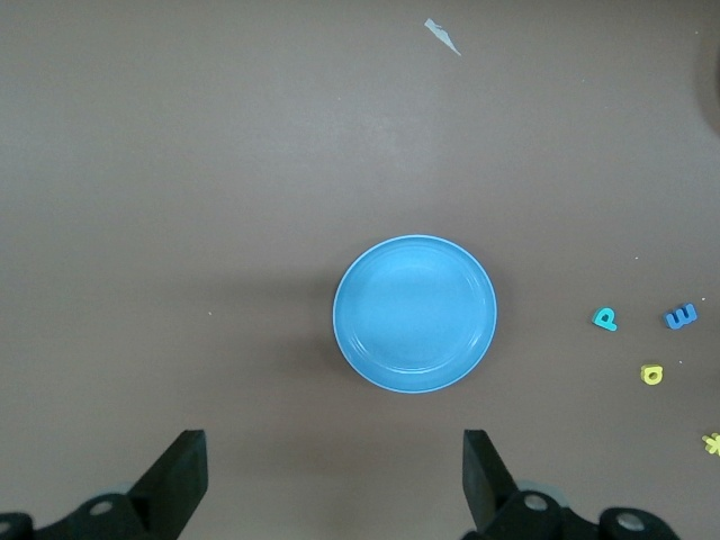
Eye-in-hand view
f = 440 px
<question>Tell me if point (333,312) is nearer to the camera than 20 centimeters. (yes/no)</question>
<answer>no</answer>
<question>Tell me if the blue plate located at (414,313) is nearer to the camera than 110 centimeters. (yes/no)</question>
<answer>yes</answer>
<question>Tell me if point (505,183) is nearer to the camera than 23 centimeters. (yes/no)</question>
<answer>no</answer>
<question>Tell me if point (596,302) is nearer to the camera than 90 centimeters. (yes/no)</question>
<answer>yes</answer>
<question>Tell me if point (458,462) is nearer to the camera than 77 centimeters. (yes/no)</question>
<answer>yes</answer>
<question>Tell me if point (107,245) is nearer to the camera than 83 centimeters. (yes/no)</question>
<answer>yes</answer>
